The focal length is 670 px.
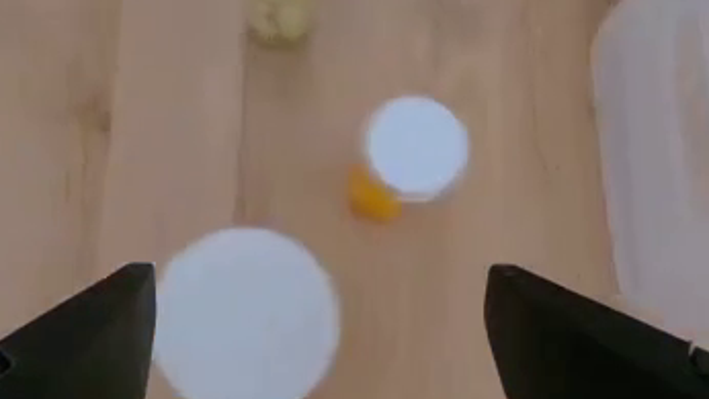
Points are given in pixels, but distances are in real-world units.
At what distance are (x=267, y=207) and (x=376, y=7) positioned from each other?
0.083m

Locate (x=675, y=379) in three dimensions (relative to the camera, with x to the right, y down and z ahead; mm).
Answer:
(32, 18, 73)

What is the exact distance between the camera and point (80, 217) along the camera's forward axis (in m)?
0.213

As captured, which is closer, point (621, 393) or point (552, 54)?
point (621, 393)

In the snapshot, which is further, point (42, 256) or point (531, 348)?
point (42, 256)

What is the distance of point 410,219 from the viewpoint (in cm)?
22.7

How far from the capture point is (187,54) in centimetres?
22.7

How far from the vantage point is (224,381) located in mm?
149

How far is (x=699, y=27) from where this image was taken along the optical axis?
252 mm

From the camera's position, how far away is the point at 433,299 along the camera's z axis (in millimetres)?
224

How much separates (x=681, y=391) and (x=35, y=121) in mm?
208

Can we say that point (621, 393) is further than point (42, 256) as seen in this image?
No

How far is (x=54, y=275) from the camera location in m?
0.209

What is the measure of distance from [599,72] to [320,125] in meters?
0.100

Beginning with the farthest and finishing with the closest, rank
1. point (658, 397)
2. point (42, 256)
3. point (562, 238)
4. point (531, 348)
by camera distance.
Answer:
point (562, 238) > point (42, 256) > point (531, 348) > point (658, 397)

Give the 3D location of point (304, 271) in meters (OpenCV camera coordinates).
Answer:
(-0.012, 0.016, 0.154)

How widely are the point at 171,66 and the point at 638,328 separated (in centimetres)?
18.2

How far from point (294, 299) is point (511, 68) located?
0.431ft

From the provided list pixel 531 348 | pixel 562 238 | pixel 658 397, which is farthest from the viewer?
pixel 562 238

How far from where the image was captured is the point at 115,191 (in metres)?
0.216

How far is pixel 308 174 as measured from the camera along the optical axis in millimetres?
225

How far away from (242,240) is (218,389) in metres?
0.034

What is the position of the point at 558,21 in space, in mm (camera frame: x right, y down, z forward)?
(72, -64, 246)
